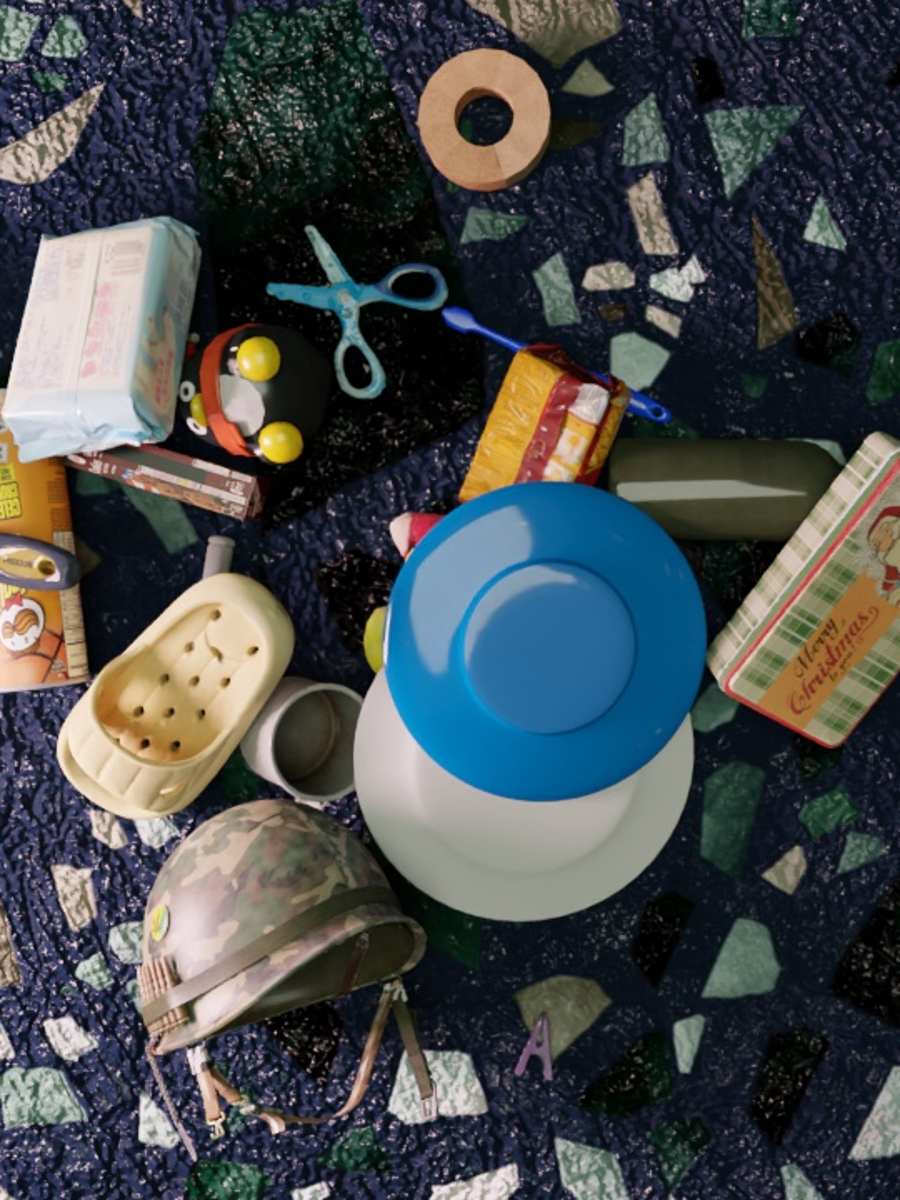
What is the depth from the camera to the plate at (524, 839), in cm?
107.9
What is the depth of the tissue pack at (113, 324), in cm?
107.8
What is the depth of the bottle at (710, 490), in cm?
106.9
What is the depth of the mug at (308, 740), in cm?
110.6
